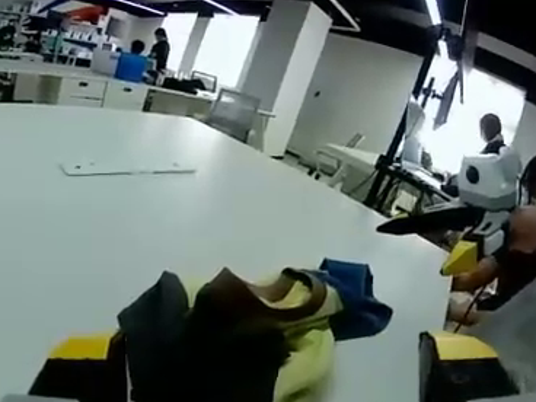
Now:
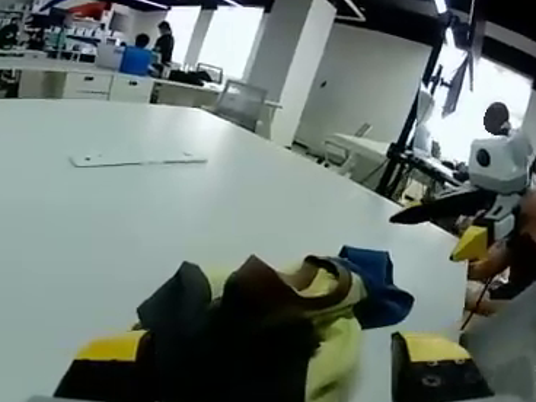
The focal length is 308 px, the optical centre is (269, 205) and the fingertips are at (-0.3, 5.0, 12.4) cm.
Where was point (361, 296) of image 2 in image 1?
[337, 308]
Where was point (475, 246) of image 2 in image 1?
[465, 260]
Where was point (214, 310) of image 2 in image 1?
[189, 319]
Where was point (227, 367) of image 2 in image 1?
[203, 373]
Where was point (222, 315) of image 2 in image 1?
[195, 324]
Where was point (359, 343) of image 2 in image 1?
[332, 352]
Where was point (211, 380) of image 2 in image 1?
[188, 385]
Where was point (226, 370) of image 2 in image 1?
[201, 376]
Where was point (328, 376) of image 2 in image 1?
[298, 383]
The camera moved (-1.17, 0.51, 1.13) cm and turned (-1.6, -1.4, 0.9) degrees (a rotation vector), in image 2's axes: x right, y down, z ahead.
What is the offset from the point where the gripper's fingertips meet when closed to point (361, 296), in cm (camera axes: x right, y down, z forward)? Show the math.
Match in image 1: (337, 308)
Lens distortion: too large to triangulate
Depth ≈ 28.6 cm
Right of the camera ≈ 9.2 cm
Down from the camera ≈ 9.0 cm
Offset = (right, down, depth) − fingertips = (9.2, 9.0, 28.6) − (-0.3, 5.0, 12.4) = (9.5, 4.0, 16.2) cm
Would closing now pinch that exact spot? no
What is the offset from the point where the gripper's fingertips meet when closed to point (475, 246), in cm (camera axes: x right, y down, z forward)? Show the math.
Match in image 1: (465, 260)
Lens distortion: too large to triangulate
Depth ≈ 25.1 cm
Right of the camera ≈ 20.2 cm
Down from the camera ≈ 4.1 cm
Offset = (right, down, depth) − fingertips = (20.2, 4.1, 25.1) − (-0.3, 5.0, 12.4) = (20.5, -0.9, 12.7) cm
Would closing now pinch that exact spot? no
